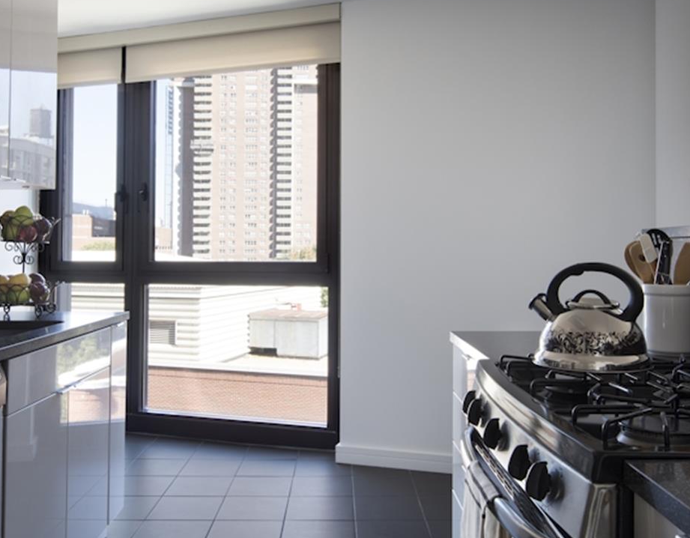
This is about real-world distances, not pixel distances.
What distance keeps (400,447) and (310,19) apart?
2473 mm

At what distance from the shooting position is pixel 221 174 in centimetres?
431

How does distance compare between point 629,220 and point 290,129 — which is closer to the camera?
point 629,220

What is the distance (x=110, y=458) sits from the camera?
266 cm

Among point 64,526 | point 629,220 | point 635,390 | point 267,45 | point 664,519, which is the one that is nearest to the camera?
point 664,519

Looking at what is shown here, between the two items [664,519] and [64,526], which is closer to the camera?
[664,519]

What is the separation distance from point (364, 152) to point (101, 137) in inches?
75.0

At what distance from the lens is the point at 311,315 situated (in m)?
4.14

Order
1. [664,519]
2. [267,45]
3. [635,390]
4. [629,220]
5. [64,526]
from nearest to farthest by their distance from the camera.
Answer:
1. [664,519]
2. [635,390]
3. [64,526]
4. [629,220]
5. [267,45]

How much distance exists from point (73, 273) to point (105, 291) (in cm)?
26

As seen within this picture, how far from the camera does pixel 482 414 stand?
147 cm

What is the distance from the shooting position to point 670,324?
1.59 metres

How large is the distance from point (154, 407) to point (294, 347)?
3.53 ft

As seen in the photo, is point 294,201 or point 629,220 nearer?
point 629,220

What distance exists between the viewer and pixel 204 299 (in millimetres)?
4381

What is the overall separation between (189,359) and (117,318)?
180cm

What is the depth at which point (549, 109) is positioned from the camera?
347 cm

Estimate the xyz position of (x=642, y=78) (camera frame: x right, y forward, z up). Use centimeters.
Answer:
(149, 333, 96)

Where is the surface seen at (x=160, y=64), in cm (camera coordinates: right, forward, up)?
(-115, 419, 128)

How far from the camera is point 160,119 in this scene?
14.5 feet

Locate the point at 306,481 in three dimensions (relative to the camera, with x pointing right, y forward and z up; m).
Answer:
(-0.20, 3.49, -1.10)

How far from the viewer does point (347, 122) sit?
3.80 metres

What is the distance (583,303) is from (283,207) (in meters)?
2.88
